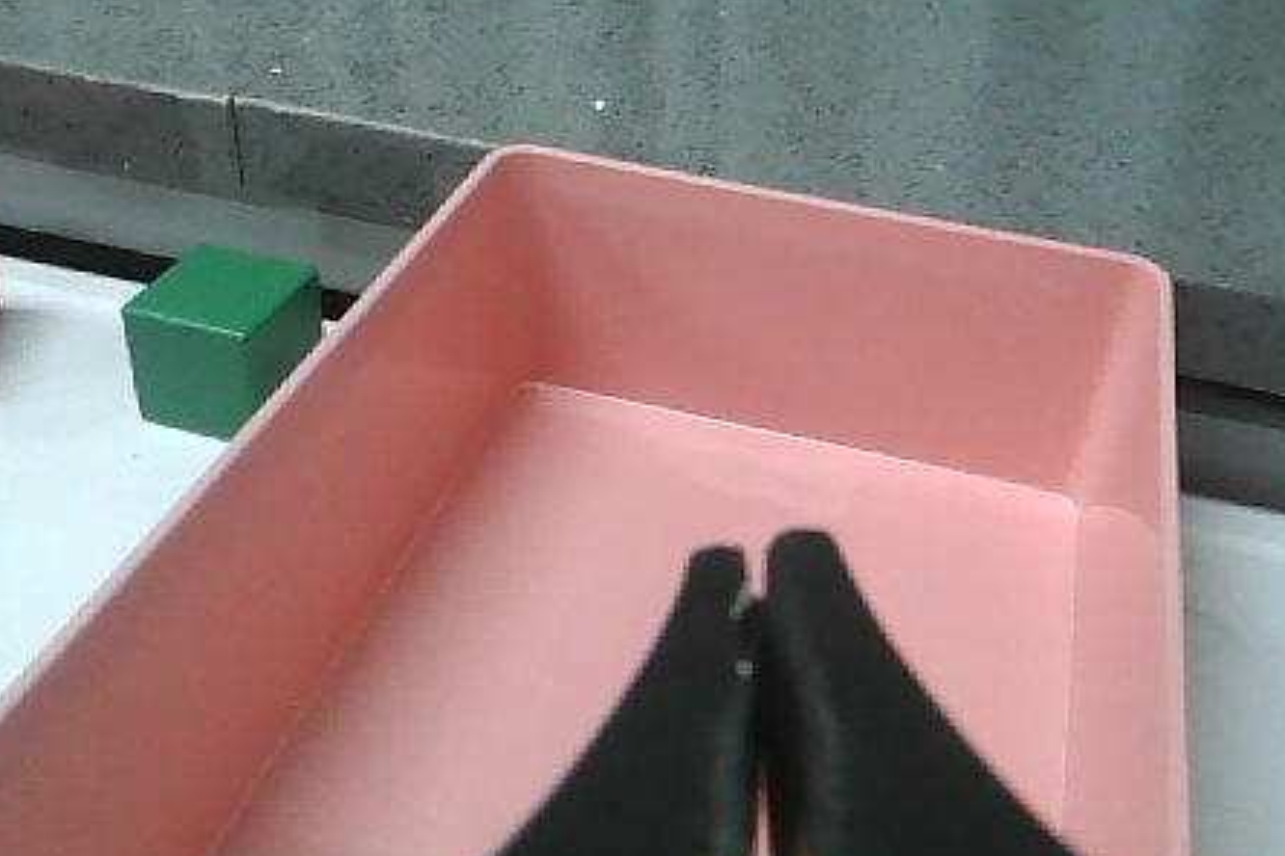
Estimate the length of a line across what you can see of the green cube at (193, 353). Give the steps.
Physical size ~ 7.3 cm
Edges: (140, 407), (287, 260)
Apparent size = sqrt((287 - 140)**2 + (407 - 260)**2) = 208 px
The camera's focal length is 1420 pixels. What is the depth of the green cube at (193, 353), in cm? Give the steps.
Depth = focal length * physical size / apparent size = 1420 * 7.3 / 208 = 49.8 cm
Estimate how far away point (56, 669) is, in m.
0.30
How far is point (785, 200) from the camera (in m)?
0.49
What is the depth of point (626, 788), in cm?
7.8
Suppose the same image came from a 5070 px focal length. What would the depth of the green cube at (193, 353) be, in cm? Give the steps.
Depth = focal length * physical size / apparent size = 5070 * 7.3 / 208 = 177.9 cm
